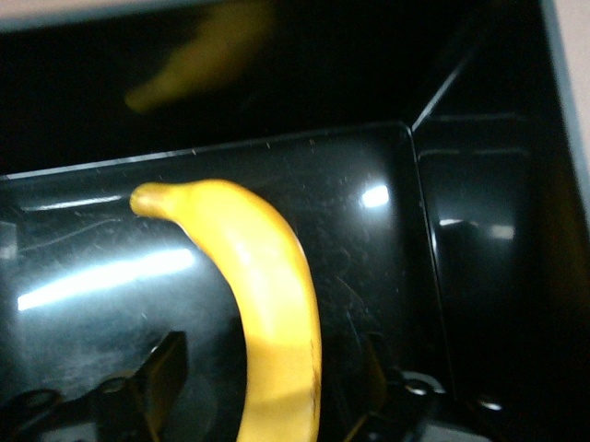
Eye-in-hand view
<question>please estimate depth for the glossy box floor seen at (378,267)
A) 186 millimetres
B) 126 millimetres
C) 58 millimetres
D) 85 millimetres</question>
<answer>A)</answer>
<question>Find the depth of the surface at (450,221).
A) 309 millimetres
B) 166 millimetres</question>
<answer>B)</answer>
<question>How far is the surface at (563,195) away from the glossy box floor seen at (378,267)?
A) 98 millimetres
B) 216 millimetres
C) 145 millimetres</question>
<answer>A)</answer>
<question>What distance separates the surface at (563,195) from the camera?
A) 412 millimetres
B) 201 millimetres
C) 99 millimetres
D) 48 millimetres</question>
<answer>C)</answer>
